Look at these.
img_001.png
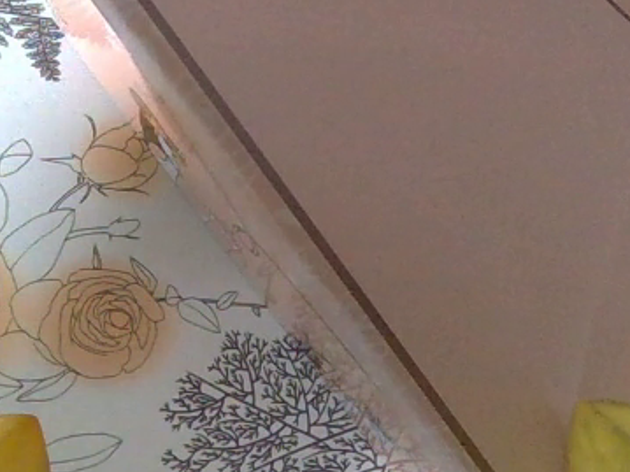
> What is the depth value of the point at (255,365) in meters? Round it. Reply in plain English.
In this image, the depth of the point at (255,365) is roughly 0.17 metres.
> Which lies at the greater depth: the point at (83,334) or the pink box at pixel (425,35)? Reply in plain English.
Comparing how far the point at (83,334) and the pink box at pixel (425,35) are from the camera, the farther is the point at (83,334).
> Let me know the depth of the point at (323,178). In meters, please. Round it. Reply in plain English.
From where the picture was taken, the point at (323,178) is about 0.09 metres away.
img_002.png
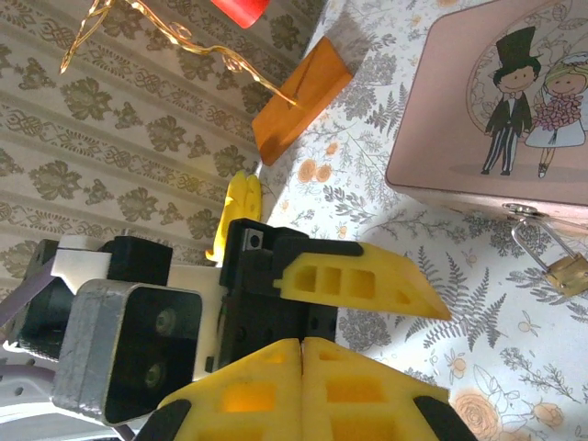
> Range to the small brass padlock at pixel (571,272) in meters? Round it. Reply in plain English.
The small brass padlock at pixel (571,272) appears at a camera distance of 0.27 metres.
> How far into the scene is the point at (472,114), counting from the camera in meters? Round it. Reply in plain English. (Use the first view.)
The distance from the camera to the point at (472,114) is 0.10 metres.
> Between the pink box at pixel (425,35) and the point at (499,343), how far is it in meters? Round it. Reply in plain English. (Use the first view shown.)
distance from the point at (499,343) to the pink box at pixel (425,35) is roughly 0.04 metres
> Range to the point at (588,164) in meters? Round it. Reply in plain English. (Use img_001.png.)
The z-distance from the camera to the point at (588,164) is 0.10 metres.
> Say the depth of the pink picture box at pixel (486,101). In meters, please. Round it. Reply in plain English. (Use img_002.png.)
The distance from the camera to the pink picture box at pixel (486,101) comes out to 0.29 metres.
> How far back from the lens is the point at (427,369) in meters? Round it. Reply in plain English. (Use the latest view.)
Along the camera's viewing axis, the point at (427,369) is 0.35 metres out.
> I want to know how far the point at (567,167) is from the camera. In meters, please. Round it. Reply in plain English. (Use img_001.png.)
The estimated depth of the point at (567,167) from the camera is 0.10 metres.
